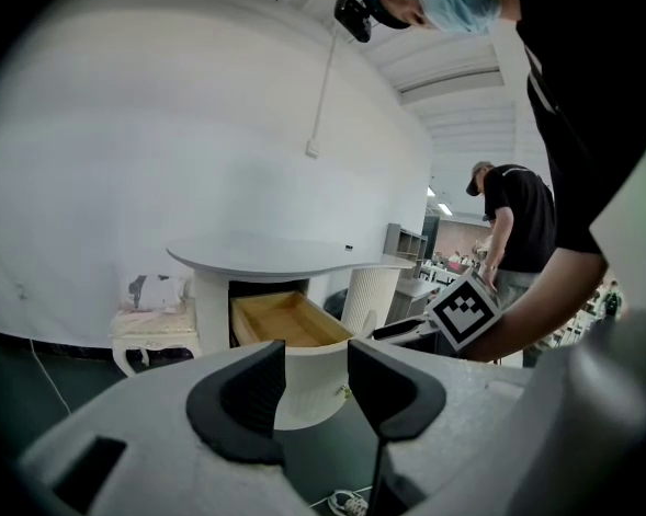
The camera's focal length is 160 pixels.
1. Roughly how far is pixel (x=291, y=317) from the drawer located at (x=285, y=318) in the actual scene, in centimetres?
Approximately 1.9 centimetres.
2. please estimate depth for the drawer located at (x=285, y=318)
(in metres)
Approximately 0.510 metres.
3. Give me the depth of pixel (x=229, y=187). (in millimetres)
Approximately 718 millimetres.
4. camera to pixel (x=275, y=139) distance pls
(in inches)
Approximately 31.0 inches.
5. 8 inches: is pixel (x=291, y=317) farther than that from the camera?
Yes.
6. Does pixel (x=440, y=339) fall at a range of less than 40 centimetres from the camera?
Yes.
